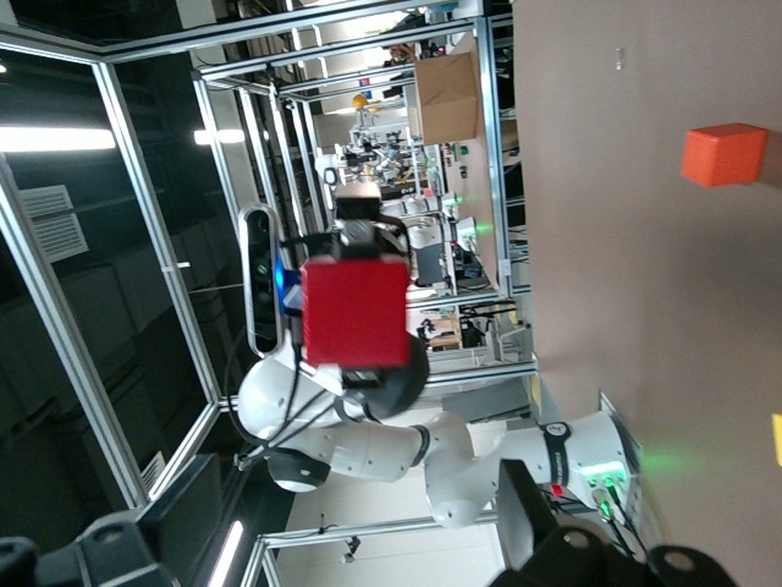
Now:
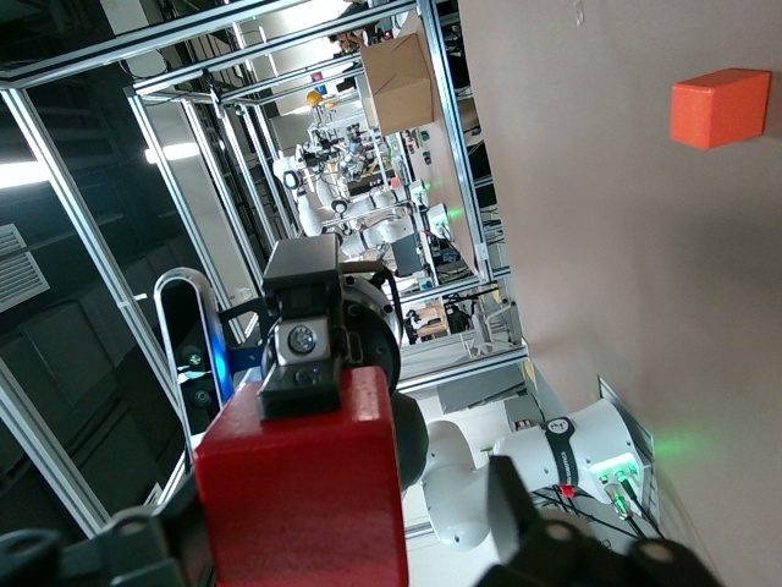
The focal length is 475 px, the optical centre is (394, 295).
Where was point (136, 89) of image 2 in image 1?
[202, 74]
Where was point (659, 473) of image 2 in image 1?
[644, 485]
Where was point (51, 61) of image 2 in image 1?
[138, 43]
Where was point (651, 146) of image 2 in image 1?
[669, 181]
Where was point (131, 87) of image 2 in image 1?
[198, 72]
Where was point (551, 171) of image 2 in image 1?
[580, 196]
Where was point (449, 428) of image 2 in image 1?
[452, 418]
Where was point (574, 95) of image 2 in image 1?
[609, 130]
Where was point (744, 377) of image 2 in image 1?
[724, 391]
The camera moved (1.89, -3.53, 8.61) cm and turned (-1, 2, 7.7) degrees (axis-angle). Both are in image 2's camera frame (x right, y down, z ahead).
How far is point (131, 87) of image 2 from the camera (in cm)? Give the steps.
Same point in image 1: (198, 72)
Lens distortion: small
Corrected for the turn = (198, 72) rotated by (1, -2, -7.7) degrees = (147, 88)
Disparity in x = 147 - 131 = 16 px
Pixels from centre = 147 - 394 = -247 px
Depth = (focal length × move right - pixels from centre × move ahead) / disparity = (475 × 1.89 - (-247) × 8.61) / 16 = (897.75 - (-2126.67)) / 16 = 3024.42 / 16 = 189.0 cm
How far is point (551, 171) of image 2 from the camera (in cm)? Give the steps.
Same point in image 1: (580, 196)
Lens distortion: small
Corrected for the turn = (580, 196) rotated by (1, -2, -7.7) degrees = (547, 166)
Disparity in y = 166 - 171 = -5 px, too small to triangulate
Depth by eye ≈ 90.4 cm
